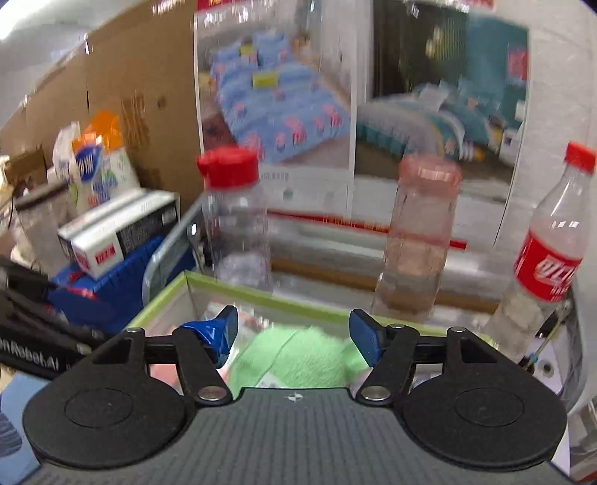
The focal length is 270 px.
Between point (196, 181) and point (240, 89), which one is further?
point (196, 181)

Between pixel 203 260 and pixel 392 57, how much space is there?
309mm

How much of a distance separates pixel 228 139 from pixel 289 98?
99 millimetres

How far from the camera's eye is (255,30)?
0.255m

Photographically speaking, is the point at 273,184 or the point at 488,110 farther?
the point at 273,184

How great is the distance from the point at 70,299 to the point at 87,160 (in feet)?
1.152

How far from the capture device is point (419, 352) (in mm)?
80

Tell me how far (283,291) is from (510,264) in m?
0.269

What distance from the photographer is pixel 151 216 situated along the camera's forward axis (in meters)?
0.314

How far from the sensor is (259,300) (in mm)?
229

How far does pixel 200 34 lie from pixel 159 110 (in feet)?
0.473

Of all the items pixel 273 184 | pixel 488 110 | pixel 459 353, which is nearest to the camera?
pixel 459 353

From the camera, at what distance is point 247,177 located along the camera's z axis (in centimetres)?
24.8

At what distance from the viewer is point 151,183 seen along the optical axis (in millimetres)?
453

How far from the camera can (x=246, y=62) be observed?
0.915 feet

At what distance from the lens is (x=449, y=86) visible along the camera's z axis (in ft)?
0.744

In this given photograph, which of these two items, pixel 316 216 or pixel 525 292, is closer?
pixel 525 292

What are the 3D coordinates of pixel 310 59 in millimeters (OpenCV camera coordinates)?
(16, -205, 259)

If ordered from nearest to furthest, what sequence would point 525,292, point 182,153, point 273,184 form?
point 525,292 → point 273,184 → point 182,153

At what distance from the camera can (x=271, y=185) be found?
35.3 cm

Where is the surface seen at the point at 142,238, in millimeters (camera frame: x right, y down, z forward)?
(-190, -7, 307)

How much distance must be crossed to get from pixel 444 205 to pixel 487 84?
0.559 ft

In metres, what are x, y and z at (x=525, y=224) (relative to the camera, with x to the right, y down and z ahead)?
(0.295, -0.025, 0.267)
